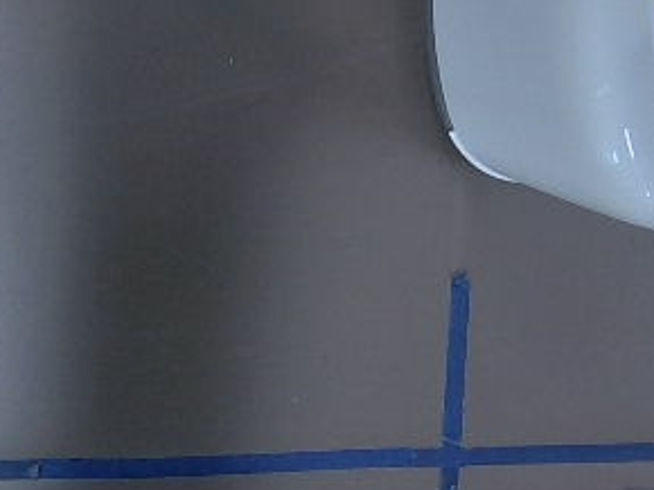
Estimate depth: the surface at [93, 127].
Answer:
Approximately 46.9 centimeters.
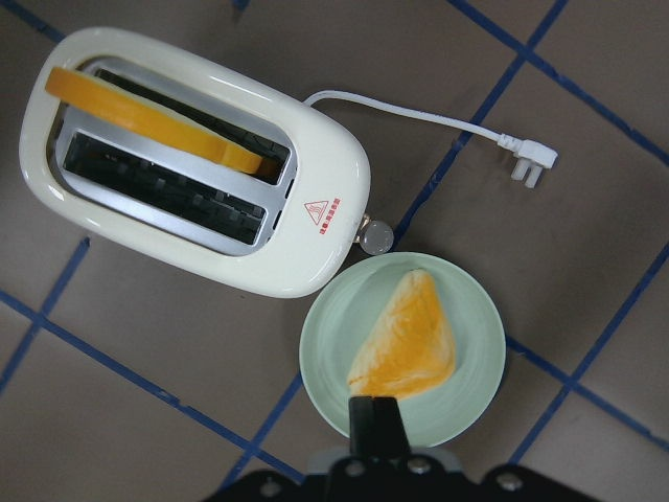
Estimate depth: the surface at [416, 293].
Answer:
Approximately 44.2 centimeters.
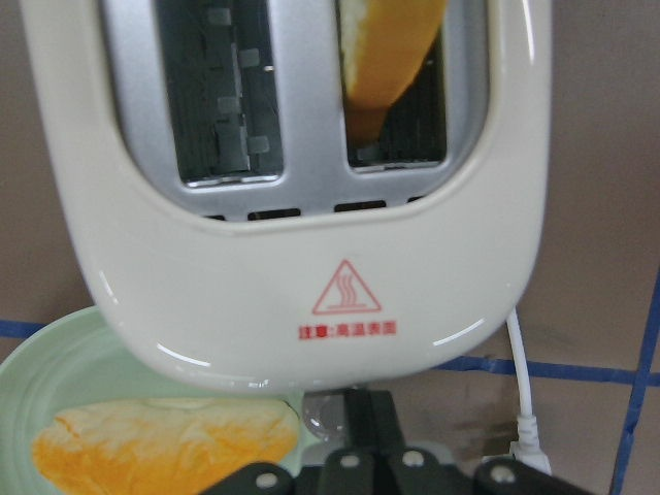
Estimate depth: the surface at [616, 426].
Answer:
Approximately 31.7 centimeters.
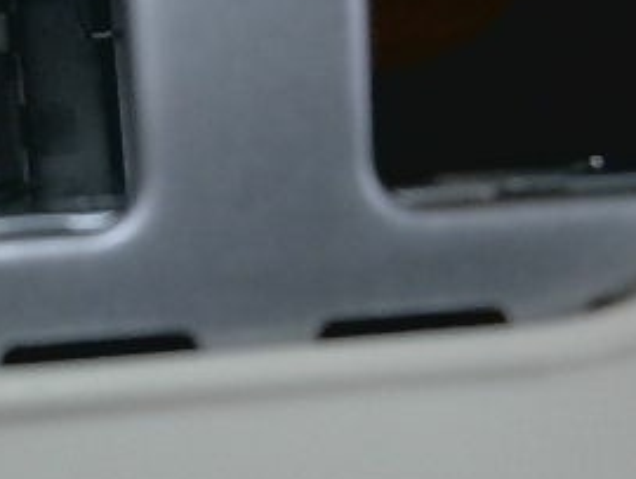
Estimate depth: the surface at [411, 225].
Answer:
Approximately 7.7 centimeters.
